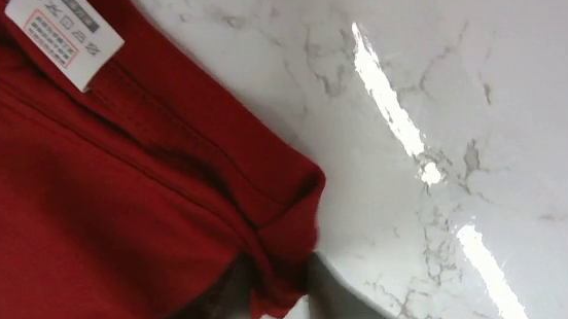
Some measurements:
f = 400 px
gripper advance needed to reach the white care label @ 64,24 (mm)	28
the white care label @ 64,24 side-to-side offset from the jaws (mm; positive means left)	58
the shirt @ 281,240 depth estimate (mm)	142
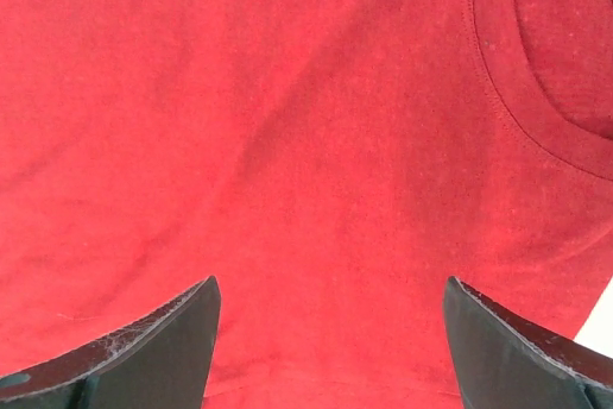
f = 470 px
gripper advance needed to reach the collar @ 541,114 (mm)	115
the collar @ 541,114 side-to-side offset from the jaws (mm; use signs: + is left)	-108
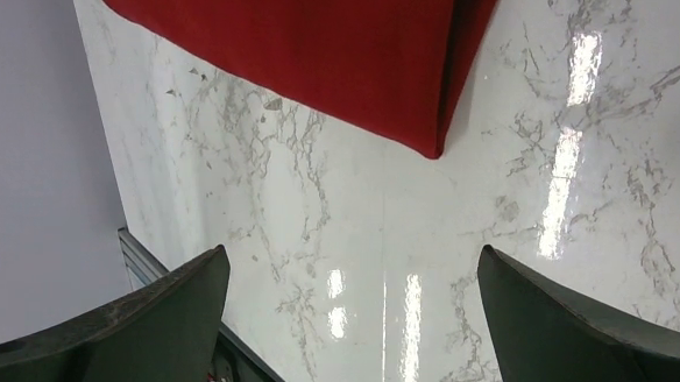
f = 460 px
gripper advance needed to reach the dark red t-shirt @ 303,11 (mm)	133
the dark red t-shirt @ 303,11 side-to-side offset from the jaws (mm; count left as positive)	24
